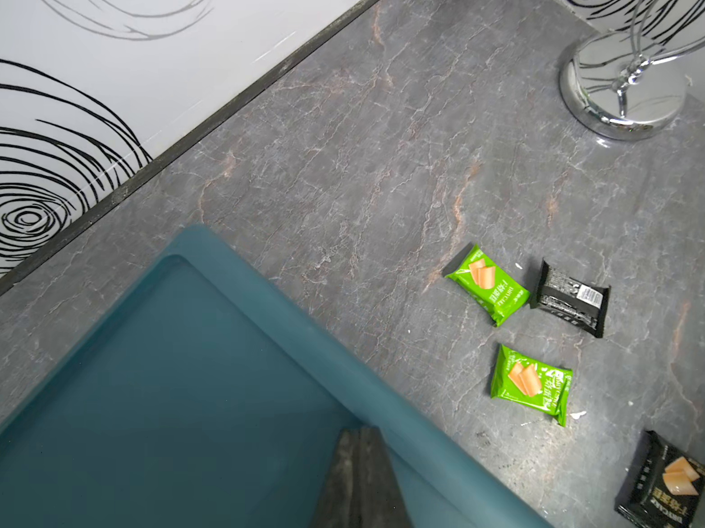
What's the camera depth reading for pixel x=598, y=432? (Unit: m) approx. 0.292 meters
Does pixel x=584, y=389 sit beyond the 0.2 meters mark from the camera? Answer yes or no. yes
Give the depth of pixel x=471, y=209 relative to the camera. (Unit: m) approx. 0.360 meters
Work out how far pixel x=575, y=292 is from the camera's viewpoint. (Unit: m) approx. 0.311 meters
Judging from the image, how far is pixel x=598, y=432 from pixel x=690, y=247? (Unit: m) approx. 0.232 meters
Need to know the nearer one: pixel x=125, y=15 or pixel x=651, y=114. pixel x=125, y=15
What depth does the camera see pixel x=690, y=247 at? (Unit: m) approx. 0.339 meters
